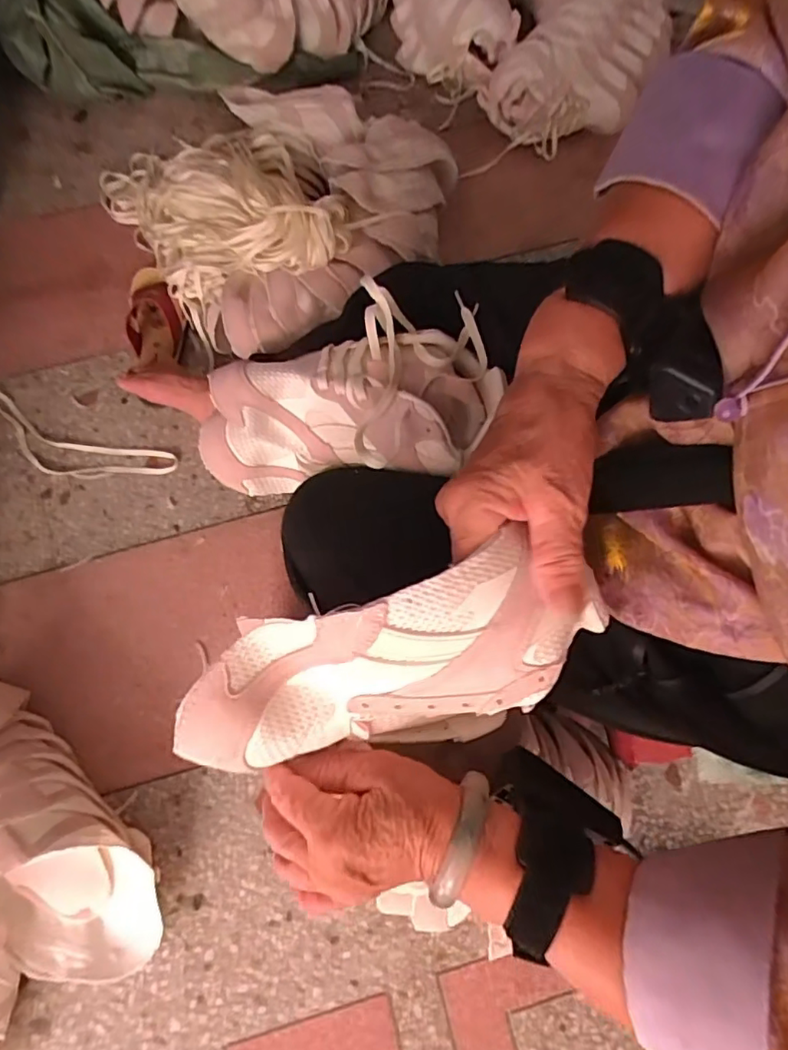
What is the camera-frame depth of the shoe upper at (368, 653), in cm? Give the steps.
Edge pixels: (174, 743), (599, 593)
True size across the line of sight ≈ 22.7 cm
Apparent size = √((599 - 174)² + (743 - 593)²) = 451 px
Focal length ≈ 570 px
Distance from the camera = focal length × true size / apparent size = 570 × 22.7 / 451 = 28.7 cm
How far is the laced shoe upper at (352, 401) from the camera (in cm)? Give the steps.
Edge pixels: (200, 428), (504, 389)
True size across the line of sight ≈ 26.2 cm
Apparent size = √((504 - 200)² + (428 - 389)²) = 306 px
Distance from the camera = focal length × true size / apparent size = 570 × 26.2 / 306 = 48.8 cm
